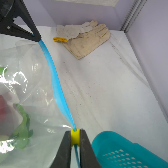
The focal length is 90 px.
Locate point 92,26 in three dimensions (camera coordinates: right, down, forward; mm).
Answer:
(39, -266, 465)

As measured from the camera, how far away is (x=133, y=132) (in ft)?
0.92

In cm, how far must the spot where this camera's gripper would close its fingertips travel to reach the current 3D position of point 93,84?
24.0

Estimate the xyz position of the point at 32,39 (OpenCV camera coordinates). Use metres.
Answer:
(-0.117, -0.095, 0.200)

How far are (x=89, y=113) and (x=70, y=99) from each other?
6.5 centimetres

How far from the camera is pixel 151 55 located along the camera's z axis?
0.40 m

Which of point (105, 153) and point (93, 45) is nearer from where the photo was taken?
point (105, 153)

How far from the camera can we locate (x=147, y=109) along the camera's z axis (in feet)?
1.06

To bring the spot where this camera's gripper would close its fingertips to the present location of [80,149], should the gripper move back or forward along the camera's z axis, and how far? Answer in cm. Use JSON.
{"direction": "back", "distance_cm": 2.1}

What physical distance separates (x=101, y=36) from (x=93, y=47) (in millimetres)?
79

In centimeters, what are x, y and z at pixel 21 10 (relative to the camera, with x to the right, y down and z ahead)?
(-10.8, -11.9, 14.9)

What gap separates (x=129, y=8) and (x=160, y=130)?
19.22 inches

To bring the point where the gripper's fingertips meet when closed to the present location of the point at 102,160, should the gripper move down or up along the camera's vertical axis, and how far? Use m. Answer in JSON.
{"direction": "down", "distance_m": 0.118}

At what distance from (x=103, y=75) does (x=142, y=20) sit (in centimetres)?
31.3

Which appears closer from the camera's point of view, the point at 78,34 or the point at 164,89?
the point at 164,89

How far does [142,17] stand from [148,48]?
14.4cm

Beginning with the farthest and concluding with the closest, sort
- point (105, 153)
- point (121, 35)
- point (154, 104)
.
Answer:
point (121, 35), point (154, 104), point (105, 153)

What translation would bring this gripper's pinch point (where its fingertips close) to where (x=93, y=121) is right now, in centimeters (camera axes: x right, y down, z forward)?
(3.7, 4.9, 17.7)

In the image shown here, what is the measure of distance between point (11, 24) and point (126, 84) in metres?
0.36

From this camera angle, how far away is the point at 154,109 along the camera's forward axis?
12.93 inches

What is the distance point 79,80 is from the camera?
0.32m

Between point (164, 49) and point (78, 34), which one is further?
point (78, 34)

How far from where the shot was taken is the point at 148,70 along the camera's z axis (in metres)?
0.41

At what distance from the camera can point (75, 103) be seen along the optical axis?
0.28m

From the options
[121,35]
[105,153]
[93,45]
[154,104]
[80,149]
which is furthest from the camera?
[121,35]

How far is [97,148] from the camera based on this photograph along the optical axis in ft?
0.50

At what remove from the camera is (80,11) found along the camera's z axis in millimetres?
437
